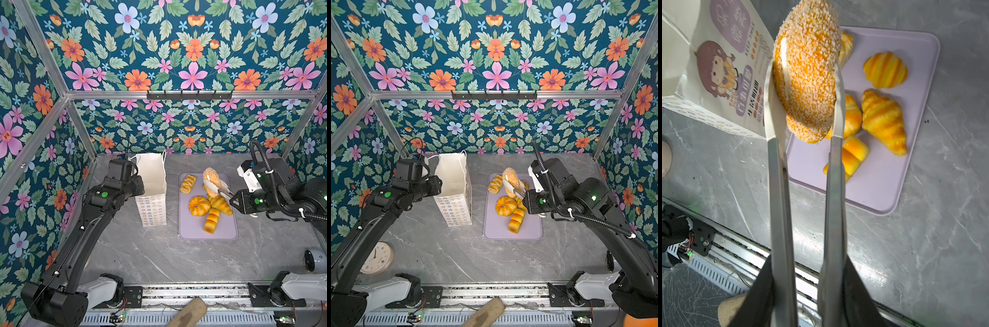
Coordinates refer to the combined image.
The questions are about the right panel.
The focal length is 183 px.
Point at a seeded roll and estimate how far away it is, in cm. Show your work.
Position in the image: (807, 76)
Endpoints: (773, 67), (834, 73)
Span in the image = sqrt((834 - 773)^2 + (73 - 67)^2) = 61 px
Physical span ≈ 4.9 cm
Distance = focal length * physical span / span in the image = 183 * 4.9 / 61 = 14.7 cm
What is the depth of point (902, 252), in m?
0.371
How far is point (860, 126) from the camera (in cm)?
40.0
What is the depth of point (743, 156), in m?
0.507
